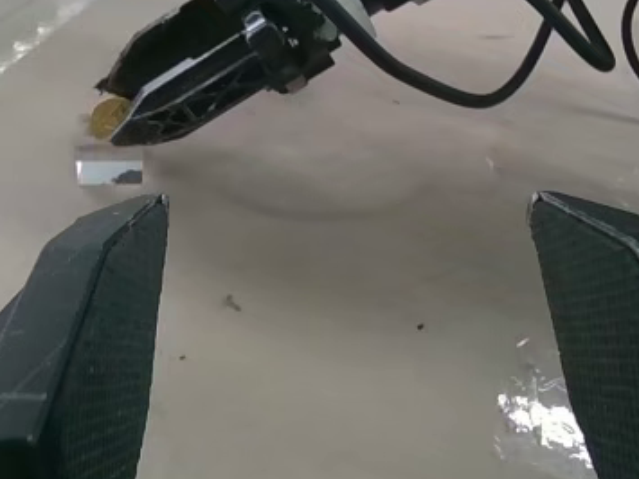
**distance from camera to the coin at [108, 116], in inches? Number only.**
11.3

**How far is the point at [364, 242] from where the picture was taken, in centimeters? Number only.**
29.2

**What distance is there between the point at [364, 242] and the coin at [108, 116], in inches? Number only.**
4.6

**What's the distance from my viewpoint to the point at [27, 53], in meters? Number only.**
0.369

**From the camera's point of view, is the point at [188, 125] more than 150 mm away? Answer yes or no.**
Yes

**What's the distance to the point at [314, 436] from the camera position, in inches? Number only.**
9.0

